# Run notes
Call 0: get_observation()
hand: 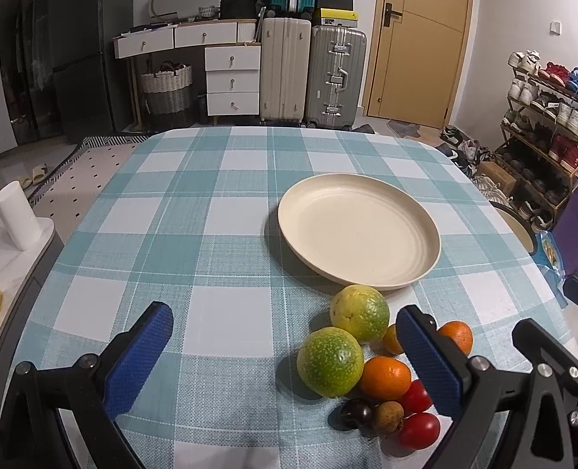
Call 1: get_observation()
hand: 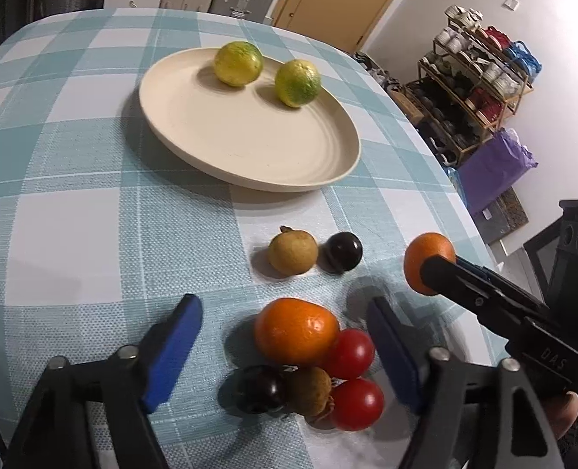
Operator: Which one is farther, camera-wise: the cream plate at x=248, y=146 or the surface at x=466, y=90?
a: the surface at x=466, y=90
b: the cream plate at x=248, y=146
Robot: a: the surface at x=466, y=90
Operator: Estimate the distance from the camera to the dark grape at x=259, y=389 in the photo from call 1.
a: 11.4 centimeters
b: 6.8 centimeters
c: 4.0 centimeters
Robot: a: 11.4 centimeters
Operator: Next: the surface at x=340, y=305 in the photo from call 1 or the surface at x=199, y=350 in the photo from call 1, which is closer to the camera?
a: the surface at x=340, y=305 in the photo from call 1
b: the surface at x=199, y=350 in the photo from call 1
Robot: b: the surface at x=199, y=350 in the photo from call 1
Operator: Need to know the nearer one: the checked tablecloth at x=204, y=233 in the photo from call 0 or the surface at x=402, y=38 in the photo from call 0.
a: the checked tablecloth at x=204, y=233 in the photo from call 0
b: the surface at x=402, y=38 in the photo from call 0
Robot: a: the checked tablecloth at x=204, y=233 in the photo from call 0
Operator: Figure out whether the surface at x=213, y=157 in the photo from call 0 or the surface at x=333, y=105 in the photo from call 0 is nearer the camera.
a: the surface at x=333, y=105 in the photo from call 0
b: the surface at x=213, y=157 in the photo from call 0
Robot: b: the surface at x=213, y=157 in the photo from call 0
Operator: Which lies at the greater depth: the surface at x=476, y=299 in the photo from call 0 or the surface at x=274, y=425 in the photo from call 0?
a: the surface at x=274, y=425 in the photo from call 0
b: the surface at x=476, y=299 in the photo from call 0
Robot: b: the surface at x=476, y=299 in the photo from call 0
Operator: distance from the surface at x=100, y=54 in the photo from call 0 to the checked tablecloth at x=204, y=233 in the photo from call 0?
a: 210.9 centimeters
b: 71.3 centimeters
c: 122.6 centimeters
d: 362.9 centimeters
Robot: a: 210.9 centimeters
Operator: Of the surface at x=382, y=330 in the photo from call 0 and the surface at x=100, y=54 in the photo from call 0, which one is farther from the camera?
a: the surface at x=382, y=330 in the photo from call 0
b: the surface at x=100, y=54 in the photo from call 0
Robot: b: the surface at x=100, y=54 in the photo from call 0
